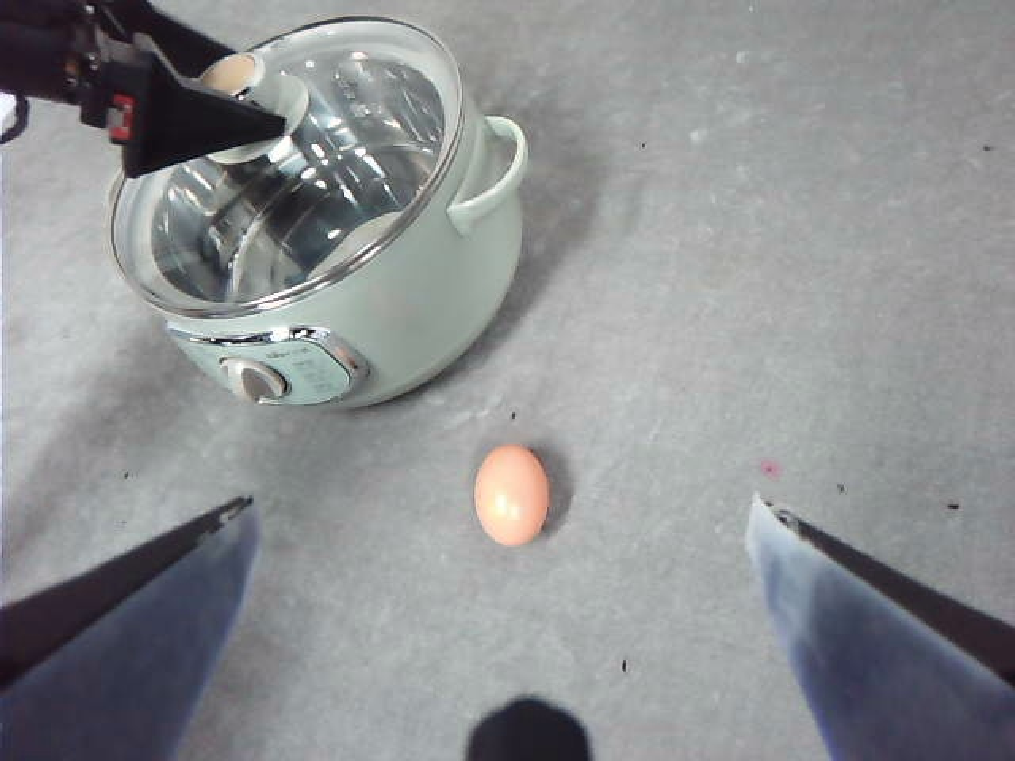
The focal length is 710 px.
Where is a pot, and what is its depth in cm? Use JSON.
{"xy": [340, 206], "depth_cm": 53.0}
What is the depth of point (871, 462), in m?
0.383
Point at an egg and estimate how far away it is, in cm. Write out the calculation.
Position in the image: (511, 497)
Opposite edges: (512, 444), (512, 546)
Span in the image = 546 − 444 = 102 px
Actual span ≈ 5.7 cm
Distance from the camera = focal length × actual span ÷ span in the image = 710 × 5.7 ÷ 102 = 39.7 cm
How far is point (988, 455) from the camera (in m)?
0.368
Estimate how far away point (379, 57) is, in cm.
44.9
